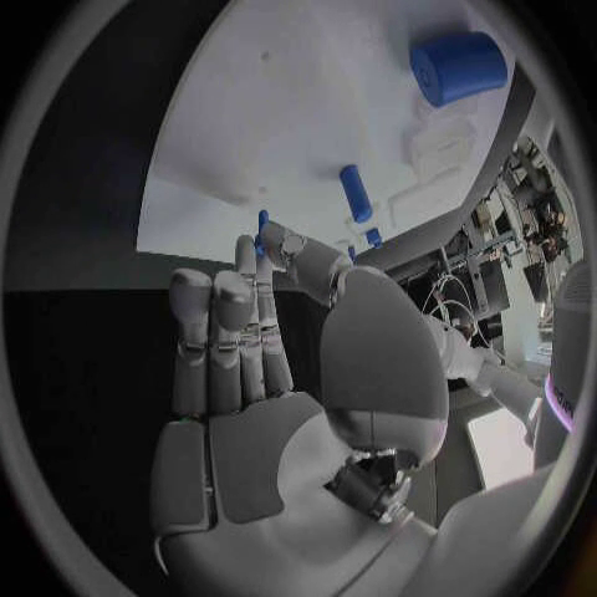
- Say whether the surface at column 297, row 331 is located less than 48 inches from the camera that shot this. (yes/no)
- yes
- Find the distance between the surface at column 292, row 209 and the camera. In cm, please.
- 16.2 centimeters
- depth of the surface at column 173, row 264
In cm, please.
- 19.5 centimeters
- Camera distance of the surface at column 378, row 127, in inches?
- 3.5 inches
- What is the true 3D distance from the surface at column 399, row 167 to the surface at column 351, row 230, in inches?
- 4.7 inches
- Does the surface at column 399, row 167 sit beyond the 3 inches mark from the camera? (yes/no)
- yes
